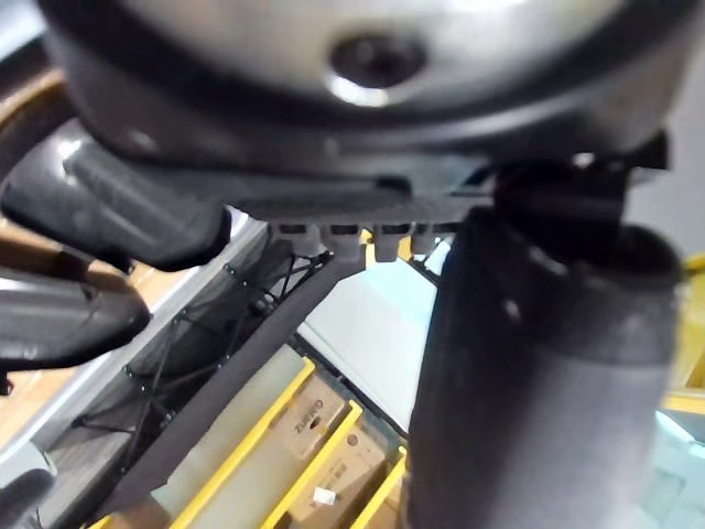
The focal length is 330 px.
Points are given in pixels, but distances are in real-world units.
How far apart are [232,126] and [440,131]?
29 mm

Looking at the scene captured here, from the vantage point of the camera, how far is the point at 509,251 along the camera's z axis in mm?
46

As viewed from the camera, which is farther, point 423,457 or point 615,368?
point 423,457

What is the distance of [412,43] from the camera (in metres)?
0.04

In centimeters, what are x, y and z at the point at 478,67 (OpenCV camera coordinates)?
(1.4, -2.7, 4.1)

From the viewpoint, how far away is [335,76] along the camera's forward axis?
0.04 metres

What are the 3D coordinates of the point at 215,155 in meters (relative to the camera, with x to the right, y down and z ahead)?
(-0.023, -0.020, 0.051)

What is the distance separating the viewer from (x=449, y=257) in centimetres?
5.6

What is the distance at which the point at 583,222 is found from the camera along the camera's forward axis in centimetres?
4.5

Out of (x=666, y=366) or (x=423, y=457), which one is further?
(x=423, y=457)

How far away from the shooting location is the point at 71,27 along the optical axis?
39 millimetres

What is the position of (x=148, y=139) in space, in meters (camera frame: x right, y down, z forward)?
(-0.032, -0.021, 0.048)

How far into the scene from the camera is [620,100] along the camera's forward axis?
0.140 feet

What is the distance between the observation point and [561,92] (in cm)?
4.2

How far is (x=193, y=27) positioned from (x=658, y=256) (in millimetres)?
64

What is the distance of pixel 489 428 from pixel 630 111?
1.88 inches

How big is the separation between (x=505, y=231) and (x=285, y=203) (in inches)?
1.71

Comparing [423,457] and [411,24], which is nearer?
[411,24]

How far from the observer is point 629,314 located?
0.04 m

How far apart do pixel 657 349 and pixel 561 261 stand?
0.047ft

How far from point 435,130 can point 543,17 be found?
1.6 cm
